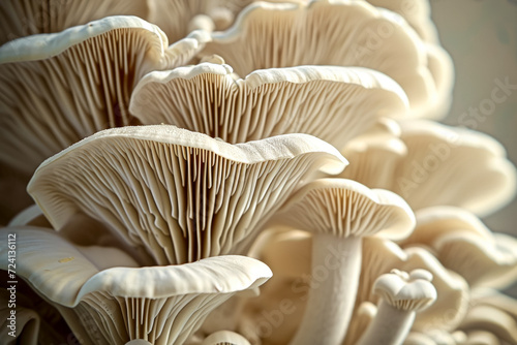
[INFO] camera depth of the mushroom seen at (177,187): 16.4 cm
[INFO] physical length of the mushroom seen at (177,187): 7.5 cm
